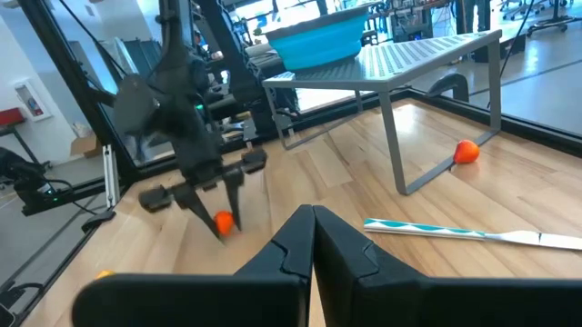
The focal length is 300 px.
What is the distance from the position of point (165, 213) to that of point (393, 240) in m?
0.396

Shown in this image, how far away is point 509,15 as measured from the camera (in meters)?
4.063

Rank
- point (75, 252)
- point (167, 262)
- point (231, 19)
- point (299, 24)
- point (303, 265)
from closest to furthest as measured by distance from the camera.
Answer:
1. point (303, 265)
2. point (167, 262)
3. point (299, 24)
4. point (75, 252)
5. point (231, 19)

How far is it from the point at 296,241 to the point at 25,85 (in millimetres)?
6040

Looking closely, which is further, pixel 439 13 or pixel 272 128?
pixel 439 13

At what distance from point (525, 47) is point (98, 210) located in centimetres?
512.1

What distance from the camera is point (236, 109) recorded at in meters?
1.076

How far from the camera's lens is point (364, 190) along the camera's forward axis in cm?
42.6

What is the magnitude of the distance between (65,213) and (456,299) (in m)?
0.925

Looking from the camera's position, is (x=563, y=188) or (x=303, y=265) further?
(x=563, y=188)

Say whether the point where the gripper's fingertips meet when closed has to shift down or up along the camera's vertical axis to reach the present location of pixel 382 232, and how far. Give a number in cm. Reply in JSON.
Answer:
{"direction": "down", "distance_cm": 5.9}

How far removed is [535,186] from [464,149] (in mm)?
93

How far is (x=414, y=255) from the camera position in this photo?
295 mm

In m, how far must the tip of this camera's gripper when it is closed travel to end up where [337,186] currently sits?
0.350

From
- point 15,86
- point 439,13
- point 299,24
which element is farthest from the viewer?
point 15,86

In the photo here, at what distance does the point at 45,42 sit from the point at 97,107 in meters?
0.151

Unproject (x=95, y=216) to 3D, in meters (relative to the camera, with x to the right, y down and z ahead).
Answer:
(-0.391, 0.104, 0.593)

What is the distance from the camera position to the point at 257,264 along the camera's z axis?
0.204ft

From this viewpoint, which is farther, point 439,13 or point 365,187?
point 439,13

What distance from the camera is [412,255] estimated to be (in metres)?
0.295

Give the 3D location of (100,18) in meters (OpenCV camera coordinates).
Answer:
(-2.900, -2.271, 4.510)

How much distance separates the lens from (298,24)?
0.444m

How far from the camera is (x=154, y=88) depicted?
1.234 ft

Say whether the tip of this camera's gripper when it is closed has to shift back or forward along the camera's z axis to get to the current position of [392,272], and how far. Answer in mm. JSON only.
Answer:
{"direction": "back", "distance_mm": 50}

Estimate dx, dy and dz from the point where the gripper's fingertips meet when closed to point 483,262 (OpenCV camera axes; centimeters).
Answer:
(16.7, 7.0, 15.6)

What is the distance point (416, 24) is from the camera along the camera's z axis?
4225 mm

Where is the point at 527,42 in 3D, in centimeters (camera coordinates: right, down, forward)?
(334.9, -172.1, 407.4)
